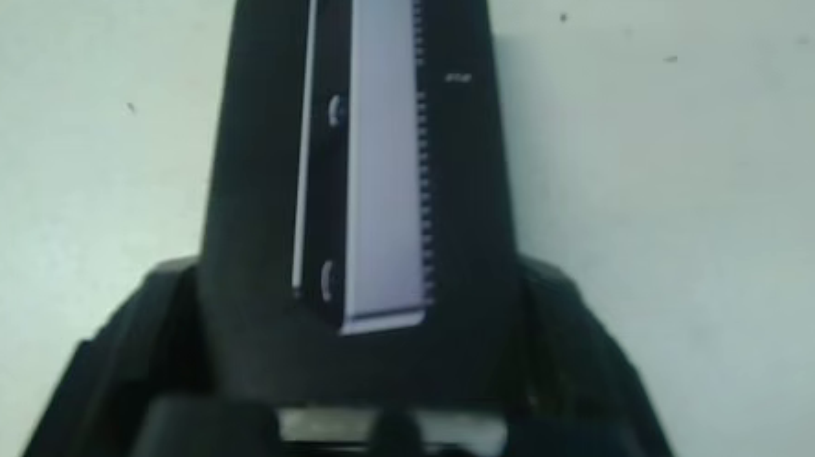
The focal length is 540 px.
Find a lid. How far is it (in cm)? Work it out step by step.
Location: (353, 162)
Endpoints: (213, 167), (503, 167)
Size in pixels = 503 - 213 = 290 px
Actual size ≈ 5.5 cm
Distance from the camera = focal length × actual size / size in pixels = 540 × 5.5 / 290 = 10.2 cm
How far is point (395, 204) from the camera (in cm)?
9.9
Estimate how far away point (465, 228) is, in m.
0.097
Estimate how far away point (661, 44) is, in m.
0.156
